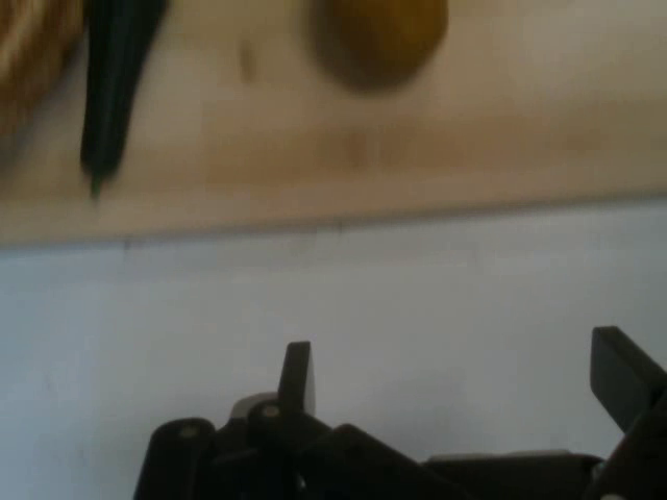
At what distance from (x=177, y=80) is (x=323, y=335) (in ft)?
0.502

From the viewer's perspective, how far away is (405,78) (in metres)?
0.328

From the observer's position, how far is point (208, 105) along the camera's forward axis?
0.329m

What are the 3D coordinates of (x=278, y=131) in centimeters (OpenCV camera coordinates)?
(-2.9, -6.1, 32.7)

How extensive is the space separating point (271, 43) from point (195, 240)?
11.0 centimetres

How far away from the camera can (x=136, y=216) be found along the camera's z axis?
32.7 centimetres

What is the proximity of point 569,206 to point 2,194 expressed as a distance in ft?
0.956

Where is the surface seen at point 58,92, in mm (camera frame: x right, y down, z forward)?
(-143, -82, 330)

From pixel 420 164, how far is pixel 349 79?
0.057 m

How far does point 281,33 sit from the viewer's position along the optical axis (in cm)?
32.9

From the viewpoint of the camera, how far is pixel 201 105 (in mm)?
329

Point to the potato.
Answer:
[380, 36]

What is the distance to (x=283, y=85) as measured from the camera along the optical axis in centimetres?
32.8

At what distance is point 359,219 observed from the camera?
325 millimetres

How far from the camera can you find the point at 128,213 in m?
0.327
